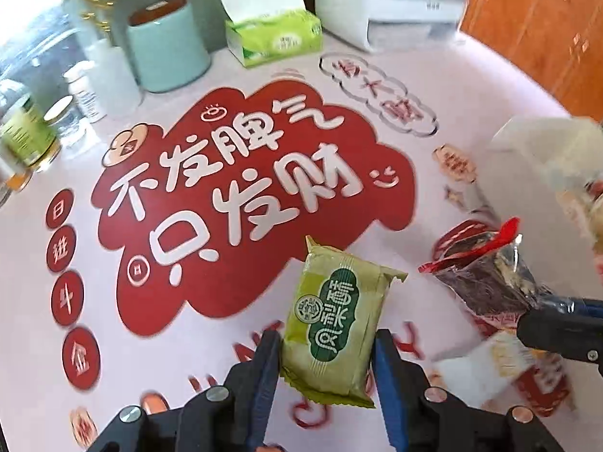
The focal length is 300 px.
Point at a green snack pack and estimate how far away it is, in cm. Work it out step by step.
Location: (332, 321)
Endpoints: (319, 402), (356, 257)
Size in pixels = √((356 - 319)² + (402 - 257)²) = 150 px
Physical size ≈ 6.1 cm
Depth = focal length × physical size / size in pixels = 300 × 6.1 / 150 = 12.2 cm
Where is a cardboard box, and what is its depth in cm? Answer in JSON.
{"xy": [271, 24], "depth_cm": 31.3}
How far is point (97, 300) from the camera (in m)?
0.22
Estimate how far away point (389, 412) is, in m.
0.08
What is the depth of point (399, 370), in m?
0.09
